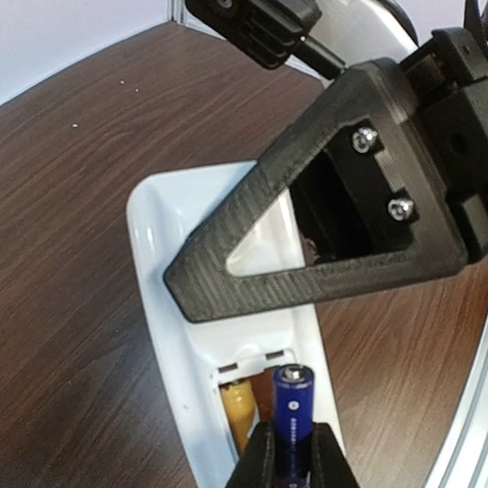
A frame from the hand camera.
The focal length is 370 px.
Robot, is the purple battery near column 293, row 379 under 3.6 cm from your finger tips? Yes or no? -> yes
